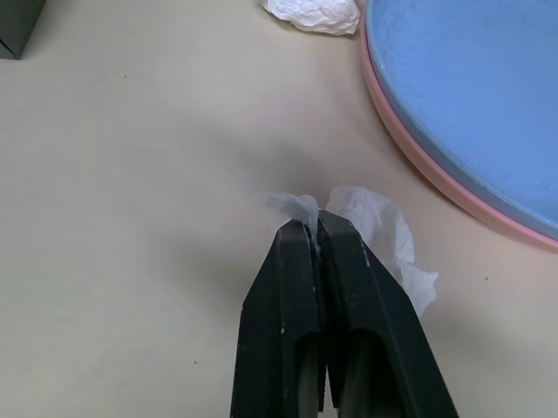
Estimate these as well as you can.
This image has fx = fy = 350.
Prompt: Which of these is closer to the viewer: the spot at (44, 40) or the spot at (16, 302)? Answer in a sentence.
Response: From the camera's viewpoint, the closer of the spot at (44, 40) and the spot at (16, 302) is the spot at (16, 302).

Prompt: Which of these is closer to the viewer: the spot at (32, 50) or the pink plate located at (452, 187)? Answer in a sentence.
Response: From the camera's viewpoint, the closer of the spot at (32, 50) and the pink plate located at (452, 187) is the pink plate located at (452, 187).

Prompt: Which of these is closer to the viewer: the spot at (488, 149) or the spot at (79, 333)? Answer in a sentence.
Response: From the camera's viewpoint, the closer of the spot at (488, 149) and the spot at (79, 333) is the spot at (79, 333).

Prompt: Which of these is closer to the viewer: the spot at (82, 165) or the spot at (132, 333)? Answer in a sentence.
Response: From the camera's viewpoint, the closer of the spot at (82, 165) and the spot at (132, 333) is the spot at (132, 333).

